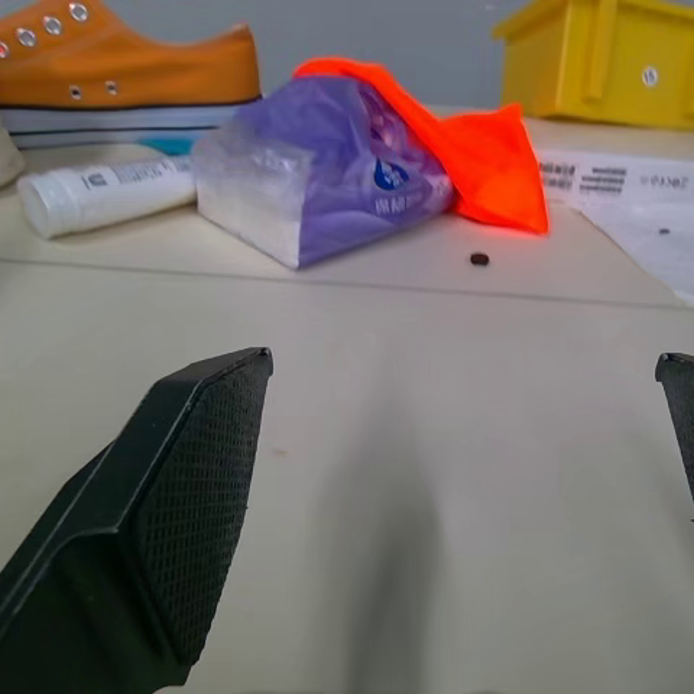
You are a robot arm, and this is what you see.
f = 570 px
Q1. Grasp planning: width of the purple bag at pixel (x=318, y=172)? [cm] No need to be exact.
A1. Approximately 13 cm

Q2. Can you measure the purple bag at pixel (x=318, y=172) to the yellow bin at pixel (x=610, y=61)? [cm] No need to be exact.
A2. Approximately 27 cm

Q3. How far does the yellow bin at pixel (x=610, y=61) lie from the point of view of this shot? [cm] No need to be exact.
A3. Approximately 42 cm

